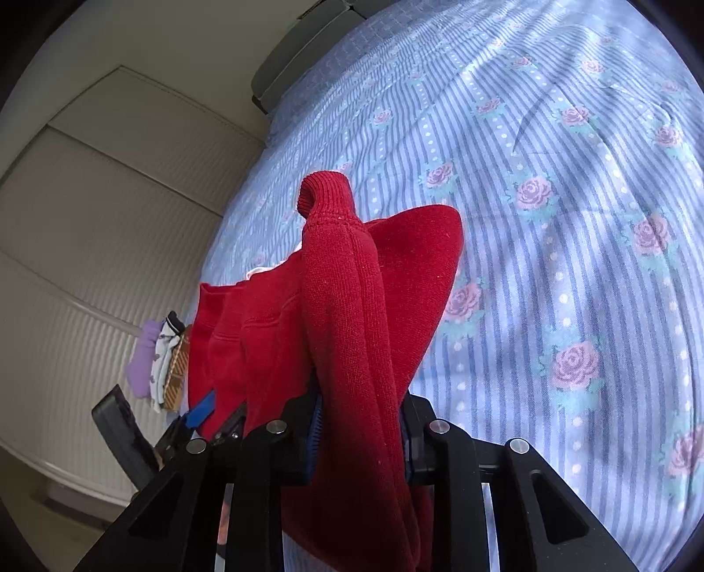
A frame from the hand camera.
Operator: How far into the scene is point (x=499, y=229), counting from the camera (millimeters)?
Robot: 116 millimeters.
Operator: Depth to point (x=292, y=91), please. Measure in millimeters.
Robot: 1135 millimeters.
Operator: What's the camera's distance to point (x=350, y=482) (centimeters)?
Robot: 7.2 centimeters.
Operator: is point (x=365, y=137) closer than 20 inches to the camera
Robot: Yes.
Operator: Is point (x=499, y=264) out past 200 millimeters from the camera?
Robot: No.
